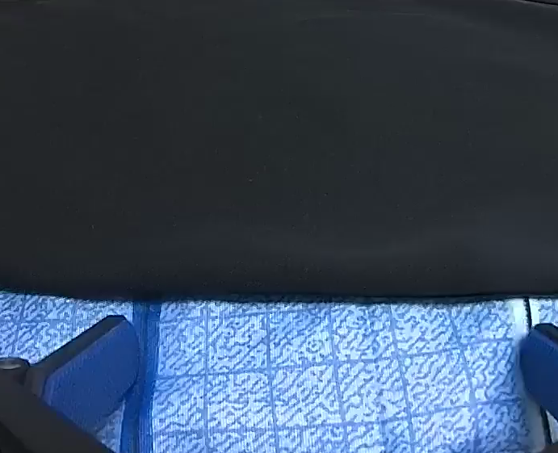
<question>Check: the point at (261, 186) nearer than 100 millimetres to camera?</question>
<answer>nope</answer>
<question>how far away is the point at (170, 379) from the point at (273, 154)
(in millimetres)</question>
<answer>~79 millimetres</answer>
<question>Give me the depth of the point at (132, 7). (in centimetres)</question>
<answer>It's about 26.1 centimetres away.</answer>
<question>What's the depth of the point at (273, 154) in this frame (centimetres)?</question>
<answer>Approximately 18.7 centimetres.</answer>
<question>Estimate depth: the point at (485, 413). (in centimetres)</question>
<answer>13.1 centimetres.</answer>
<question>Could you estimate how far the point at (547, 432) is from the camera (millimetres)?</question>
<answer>Close to 127 millimetres.</answer>
